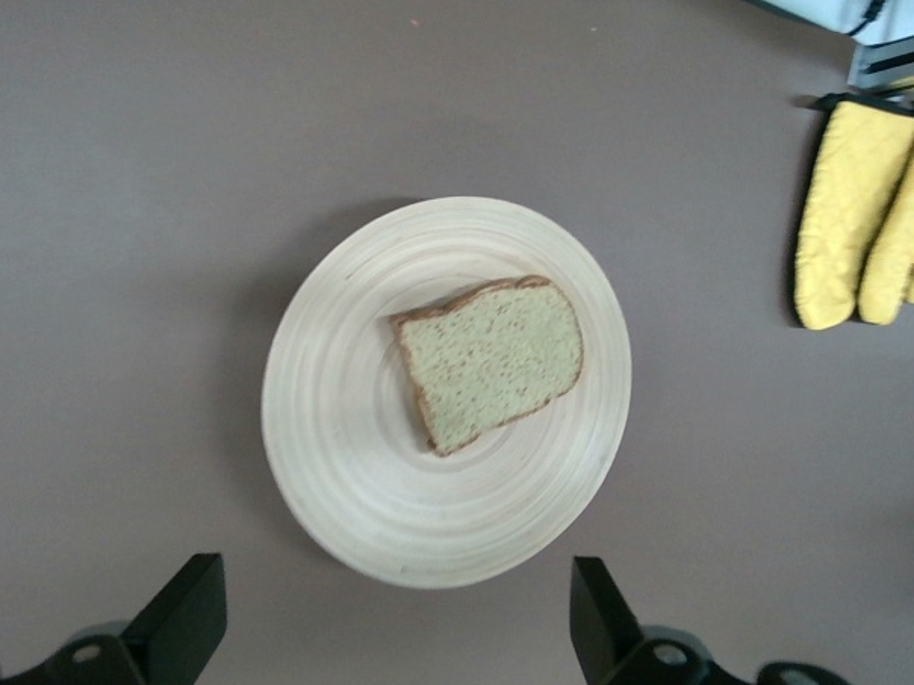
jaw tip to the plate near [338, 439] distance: 10.9 inches
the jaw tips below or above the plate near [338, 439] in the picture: below
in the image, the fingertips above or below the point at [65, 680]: above
